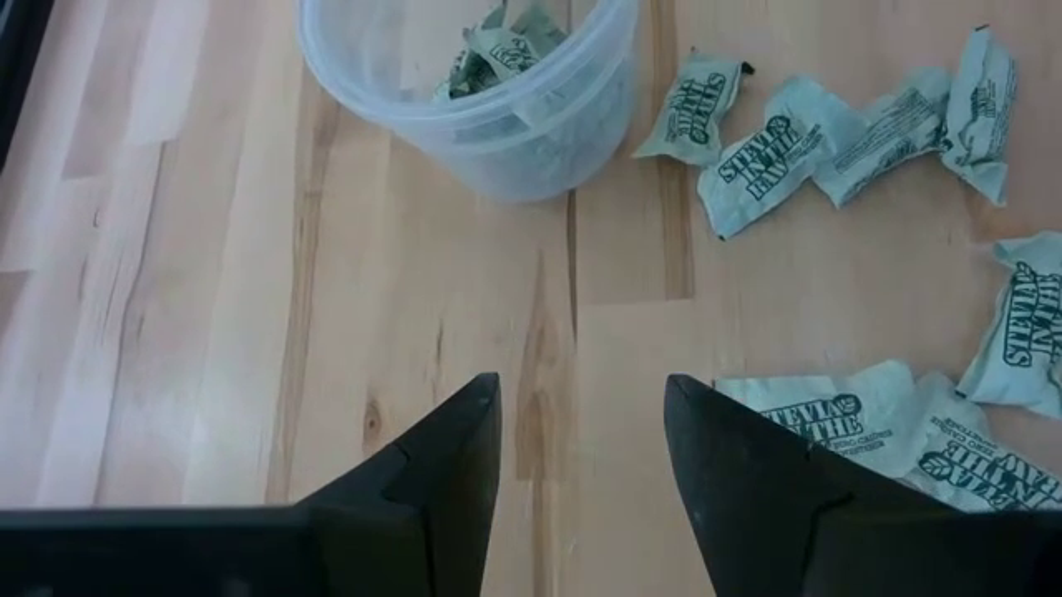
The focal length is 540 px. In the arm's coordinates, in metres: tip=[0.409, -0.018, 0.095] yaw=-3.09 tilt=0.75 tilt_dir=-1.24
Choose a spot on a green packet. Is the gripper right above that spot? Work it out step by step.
Green packet: pixel (1013, 378)
Going straight down, the gripper lands at: (628, 447)
Offset right in the picture ≈ 0.113 m
Offset up in the picture ≈ 0.013 m
Picture right, in the arm's axes = (cos(yaw), sin(yaw)) = (cos(-3.09), sin(-3.09)) = (-0.999, -0.052)
Picture up, in the arm's axes = (-sin(yaw), cos(yaw)) = (0.052, -0.999)
Move = offset right × picture right + offset up × picture up = 0.113 × (-0.999, -0.052) + 0.013 × (0.052, -0.999) = (-0.112, -0.019) m
Target = tip + move = (0.409, -0.018) + (-0.112, -0.019) = (0.297, -0.037) m
Length of the move = √((-0.112)² + (-0.019)²) = 0.114 m
Lined up (within 0.02 m)? 0.114 ≥ 0.02, so no
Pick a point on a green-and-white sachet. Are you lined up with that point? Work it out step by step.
Green-and-white sachet: pixel (986, 80)
Going straight down, the gripper lands at: (628, 447)
Offset right in the picture ≈ 0.124 m
Offset up in the picture ≈ 0.107 m
Picture right, in the arm's axes = (cos(yaw), sin(yaw)) = (cos(-3.09), sin(-3.09)) = (-0.999, -0.052)
Picture up, in the arm's axes = (-sin(yaw), cos(yaw)) = (0.052, -0.999)
Move = offset right × picture right + offset up × picture up = 0.124 × (-0.999, -0.052) + 0.107 × (0.052, -0.999) = (-0.118, -0.113) m
Target = tip + move = (0.409, -0.018) + (-0.118, -0.113) = (0.291, -0.131) m
Length of the move = √((-0.118)² + (-0.113)²) = 0.163 m
Lined up (within 0.02 m)? 0.163 ≥ 0.02, so no
